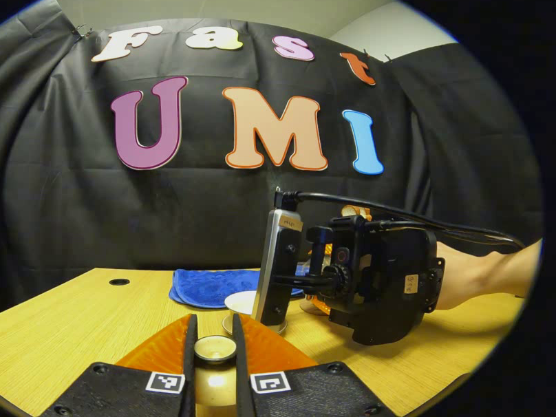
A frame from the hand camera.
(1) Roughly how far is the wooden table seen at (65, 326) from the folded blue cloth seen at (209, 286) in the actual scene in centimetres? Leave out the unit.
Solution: 27.7
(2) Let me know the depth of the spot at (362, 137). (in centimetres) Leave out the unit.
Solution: 79.0
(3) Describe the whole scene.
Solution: A gripper with orange fingers reaches over a light wooden table, with a small round-topped object between its fingers. On the right, a person's arm extends toward a black handheld device, with a blue cloth and a white dish behind it. A black curtain with colorful letters hangs in the background.
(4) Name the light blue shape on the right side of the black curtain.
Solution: The letter I
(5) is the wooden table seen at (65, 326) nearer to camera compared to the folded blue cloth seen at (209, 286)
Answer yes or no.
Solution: yes
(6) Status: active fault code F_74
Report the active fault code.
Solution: F_74
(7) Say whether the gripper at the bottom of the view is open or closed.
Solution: It is partly open, with a small round-topped object between its fingers.
